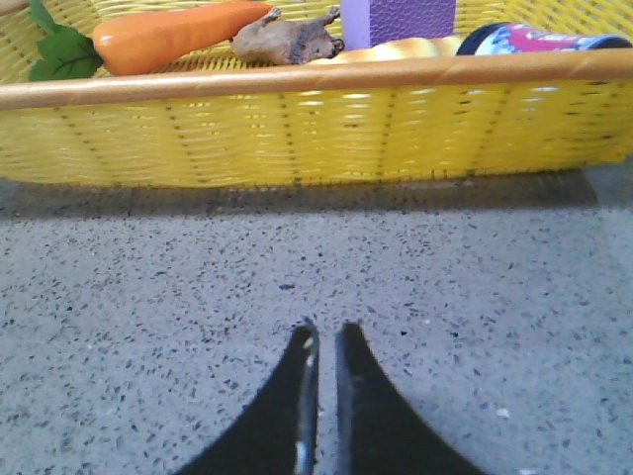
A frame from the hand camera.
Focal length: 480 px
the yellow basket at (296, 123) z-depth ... 7.8 inches
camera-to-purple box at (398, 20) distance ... 12.2 inches
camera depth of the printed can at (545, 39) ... 8.7 inches
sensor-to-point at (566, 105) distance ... 7.3 inches
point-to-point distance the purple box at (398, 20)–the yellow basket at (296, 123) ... 6.1 inches
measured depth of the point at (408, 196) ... 9.4 inches
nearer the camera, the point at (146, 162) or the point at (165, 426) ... the point at (165, 426)
